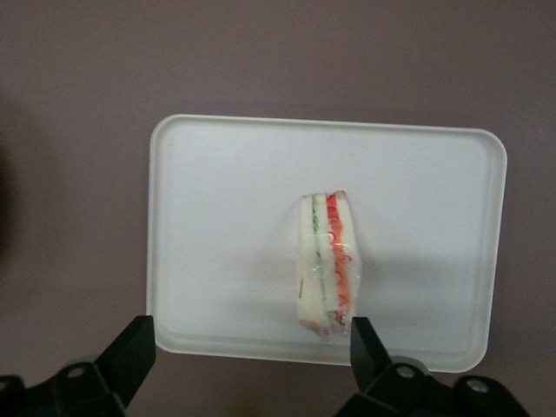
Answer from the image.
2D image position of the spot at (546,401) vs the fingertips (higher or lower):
lower
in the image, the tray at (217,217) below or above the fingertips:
above
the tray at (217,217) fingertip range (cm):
22
